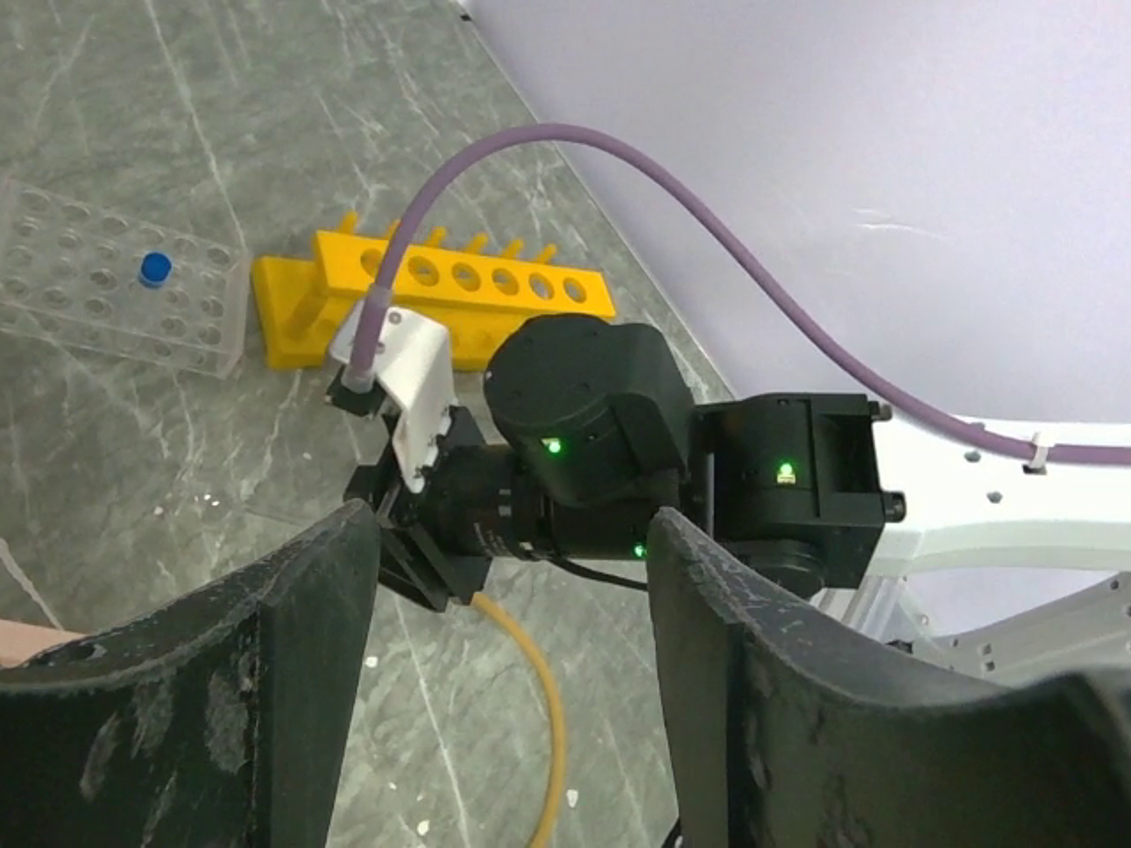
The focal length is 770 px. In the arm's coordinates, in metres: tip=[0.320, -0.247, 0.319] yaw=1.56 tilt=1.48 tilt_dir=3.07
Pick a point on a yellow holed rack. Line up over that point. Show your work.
Yellow holed rack: at (474, 290)
Spot straight below the gripper: (159, 750)
Gap right in the picture ~ 0.099 m
Gap up in the picture ~ 0.276 m
Picture right, in the arm's axes = (cos(yaw), sin(yaw)) = (cos(1.56), sin(1.56)) = (0.011, 1.000)
Picture up, in the arm's axes = (-sin(yaw), cos(yaw)) = (-1.000, 0.011)
Move = gap right * picture right + gap up * picture up = 0.099 * (0.011, 1.000) + 0.276 * (-1.000, 0.011) = (-0.275, 0.102) m
Goal = tip + move = (0.320, -0.247) + (-0.275, 0.102) = (0.045, -0.145) m
Length of the move = sqrt((-0.275)**2 + 0.102**2) = 0.293 m
Lined up before moving (within 0.02 m)? 0.293 >= 0.02, so no
